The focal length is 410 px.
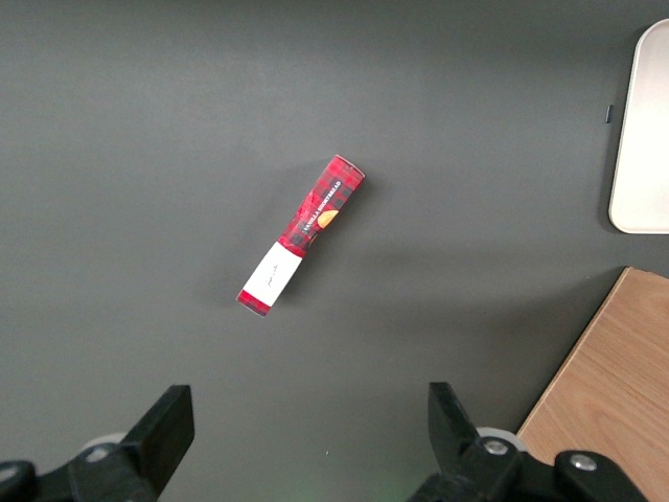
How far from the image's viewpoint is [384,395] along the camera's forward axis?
0.621 meters

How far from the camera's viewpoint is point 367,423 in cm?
63.3

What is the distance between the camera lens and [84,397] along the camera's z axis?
61.0cm

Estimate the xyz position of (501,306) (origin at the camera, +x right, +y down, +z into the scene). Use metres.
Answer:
(0.238, 0.073, 0.587)

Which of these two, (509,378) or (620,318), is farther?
(509,378)

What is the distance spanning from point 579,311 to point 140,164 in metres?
0.647

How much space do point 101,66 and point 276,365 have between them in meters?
0.456

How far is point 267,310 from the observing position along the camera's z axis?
51.7 centimetres

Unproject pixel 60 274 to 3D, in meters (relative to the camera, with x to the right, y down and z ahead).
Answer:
(-0.386, 0.025, 0.561)

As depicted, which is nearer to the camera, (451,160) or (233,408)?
(451,160)

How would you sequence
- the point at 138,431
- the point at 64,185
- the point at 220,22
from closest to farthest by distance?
the point at 138,431 < the point at 220,22 < the point at 64,185

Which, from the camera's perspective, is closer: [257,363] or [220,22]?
[220,22]

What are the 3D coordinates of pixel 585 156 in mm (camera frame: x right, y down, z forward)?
(329, -133, 533)

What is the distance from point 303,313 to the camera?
58.1 centimetres

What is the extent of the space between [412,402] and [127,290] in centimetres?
45.5

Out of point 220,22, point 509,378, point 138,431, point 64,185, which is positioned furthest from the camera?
point 509,378

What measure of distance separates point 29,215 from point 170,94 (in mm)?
254

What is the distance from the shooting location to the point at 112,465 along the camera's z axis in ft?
0.303

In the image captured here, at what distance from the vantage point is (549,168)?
0.537m

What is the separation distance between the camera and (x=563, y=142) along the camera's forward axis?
1.734ft

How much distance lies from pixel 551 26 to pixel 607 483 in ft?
1.838

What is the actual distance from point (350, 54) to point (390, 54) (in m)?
0.049

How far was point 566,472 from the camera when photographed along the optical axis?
0.091m
